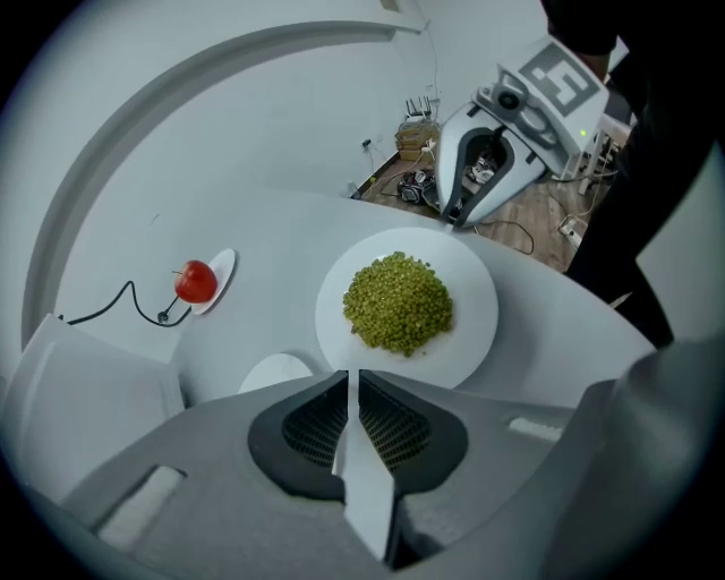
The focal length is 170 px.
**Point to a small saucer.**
column 223, row 269

